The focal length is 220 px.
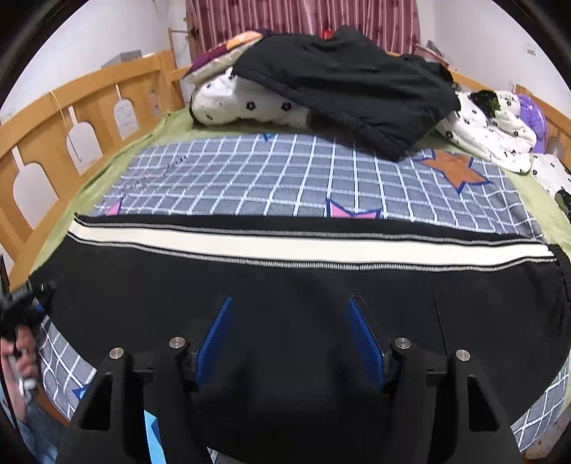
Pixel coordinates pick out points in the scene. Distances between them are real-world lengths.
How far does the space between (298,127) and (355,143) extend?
0.171 m

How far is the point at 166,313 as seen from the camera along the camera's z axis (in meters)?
0.193

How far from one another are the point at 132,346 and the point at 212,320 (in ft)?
0.509

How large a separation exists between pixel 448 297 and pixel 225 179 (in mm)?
384

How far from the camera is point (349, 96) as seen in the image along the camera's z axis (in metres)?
0.371

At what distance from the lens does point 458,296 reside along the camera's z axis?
0.178 metres

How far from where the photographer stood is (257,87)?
18.14 inches

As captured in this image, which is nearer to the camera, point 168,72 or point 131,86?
point 131,86

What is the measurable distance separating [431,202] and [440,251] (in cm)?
12.6

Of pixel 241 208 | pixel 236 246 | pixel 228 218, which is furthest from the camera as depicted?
pixel 241 208

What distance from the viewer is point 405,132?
14.02 inches

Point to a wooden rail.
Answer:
[64,125]

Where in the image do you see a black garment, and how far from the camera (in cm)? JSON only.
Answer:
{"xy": [349, 81], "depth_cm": 35.4}

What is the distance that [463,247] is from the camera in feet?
0.708

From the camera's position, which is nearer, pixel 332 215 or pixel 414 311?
pixel 414 311

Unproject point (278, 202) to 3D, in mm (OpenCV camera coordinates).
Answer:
(-17, -59, 318)

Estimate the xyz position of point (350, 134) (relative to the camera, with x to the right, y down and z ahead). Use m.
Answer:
(0.140, -0.254, 0.453)

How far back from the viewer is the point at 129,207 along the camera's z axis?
0.357 metres

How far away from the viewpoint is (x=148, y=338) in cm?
16.4

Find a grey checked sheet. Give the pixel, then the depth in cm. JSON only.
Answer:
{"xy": [286, 178], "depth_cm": 36.2}
